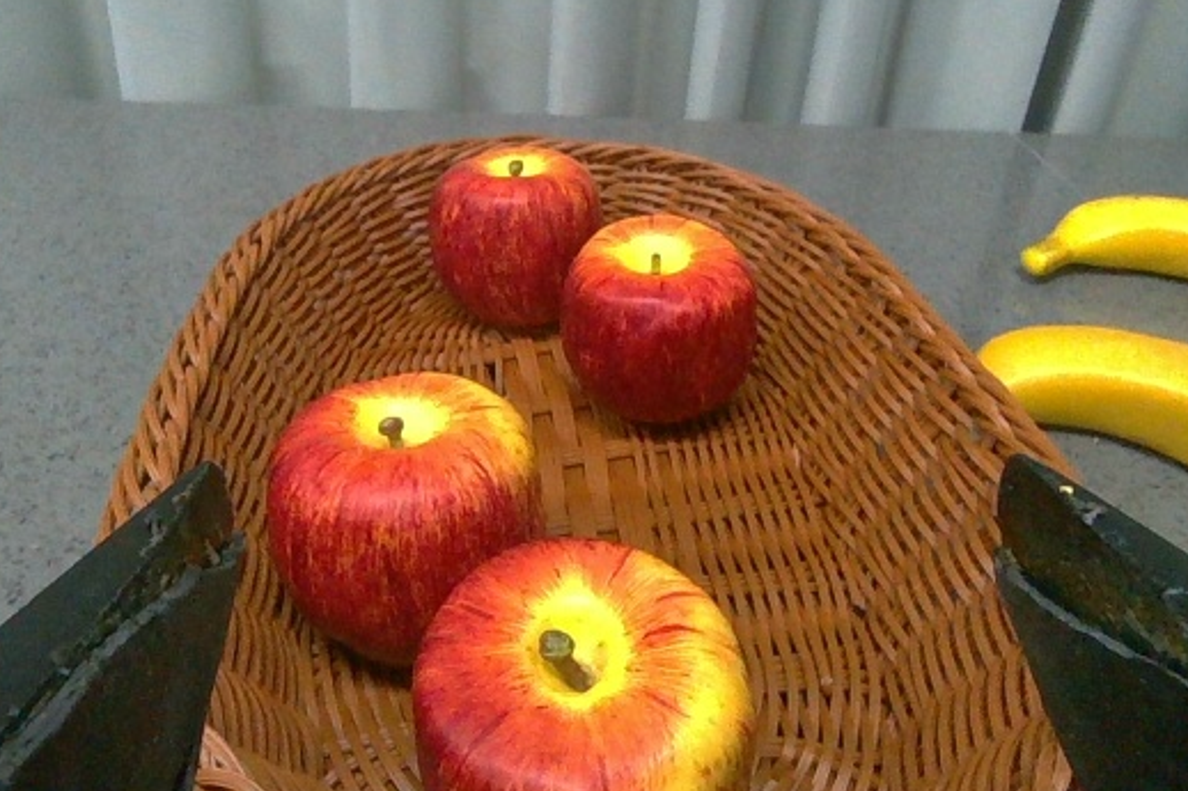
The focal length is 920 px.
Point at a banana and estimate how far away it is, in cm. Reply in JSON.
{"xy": [1170, 397], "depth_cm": 33.6}
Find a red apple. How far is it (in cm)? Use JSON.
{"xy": [512, 209], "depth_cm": 34.4}
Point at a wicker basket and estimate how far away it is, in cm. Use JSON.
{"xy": [829, 505], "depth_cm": 29.5}
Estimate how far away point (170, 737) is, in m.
0.088
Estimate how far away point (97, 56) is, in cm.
69.7
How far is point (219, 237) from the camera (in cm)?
48.1
